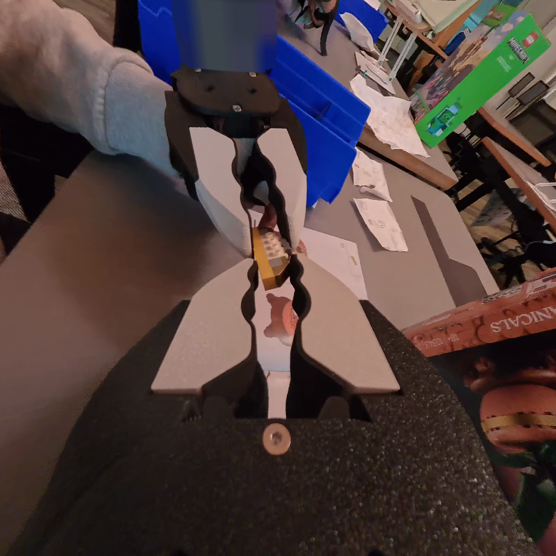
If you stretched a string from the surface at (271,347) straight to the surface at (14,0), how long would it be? 0.345 m
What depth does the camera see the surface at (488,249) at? 2.375 m
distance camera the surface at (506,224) 3.102 m
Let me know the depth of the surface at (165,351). 0.072 m
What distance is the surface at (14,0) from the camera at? 0.180 m
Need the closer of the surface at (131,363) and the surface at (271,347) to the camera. the surface at (131,363)
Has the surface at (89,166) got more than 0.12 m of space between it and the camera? yep
